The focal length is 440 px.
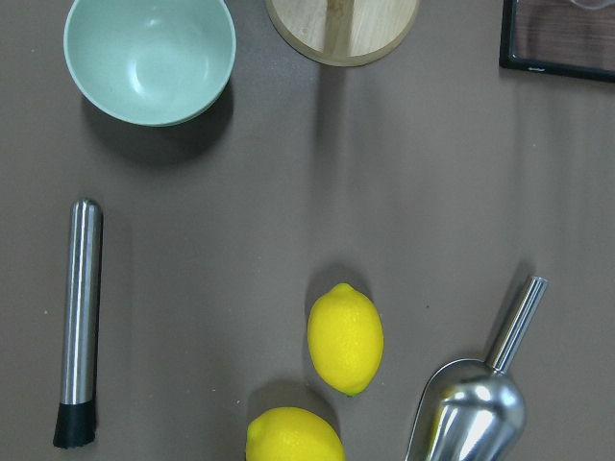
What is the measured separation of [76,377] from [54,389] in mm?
37

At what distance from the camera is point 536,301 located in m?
0.406

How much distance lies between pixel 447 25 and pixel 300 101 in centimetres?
16.5

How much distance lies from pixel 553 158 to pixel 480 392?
23.6 centimetres

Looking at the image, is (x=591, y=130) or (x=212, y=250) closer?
(x=212, y=250)

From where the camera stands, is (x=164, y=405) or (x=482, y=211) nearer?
(x=164, y=405)

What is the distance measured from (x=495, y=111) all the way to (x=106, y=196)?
0.377 meters

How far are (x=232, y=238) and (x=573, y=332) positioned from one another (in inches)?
13.46

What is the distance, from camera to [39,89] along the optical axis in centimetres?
39.9

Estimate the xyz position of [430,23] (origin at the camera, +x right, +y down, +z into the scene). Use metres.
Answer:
(0.119, -0.201, 0.434)

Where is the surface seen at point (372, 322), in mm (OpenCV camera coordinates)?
(52, 76, 364)

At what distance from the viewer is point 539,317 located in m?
0.430

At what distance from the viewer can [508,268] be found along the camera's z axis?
1.409 ft

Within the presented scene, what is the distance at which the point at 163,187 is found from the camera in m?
0.405

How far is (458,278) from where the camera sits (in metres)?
0.425

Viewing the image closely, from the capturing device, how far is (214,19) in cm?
37.6

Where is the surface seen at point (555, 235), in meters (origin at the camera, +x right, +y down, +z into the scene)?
(0.242, 0.007, 0.435)

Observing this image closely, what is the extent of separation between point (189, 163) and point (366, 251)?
183 millimetres

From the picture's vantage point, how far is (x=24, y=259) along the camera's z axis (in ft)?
1.283

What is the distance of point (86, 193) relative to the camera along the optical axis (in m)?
0.399

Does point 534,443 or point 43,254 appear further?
point 534,443
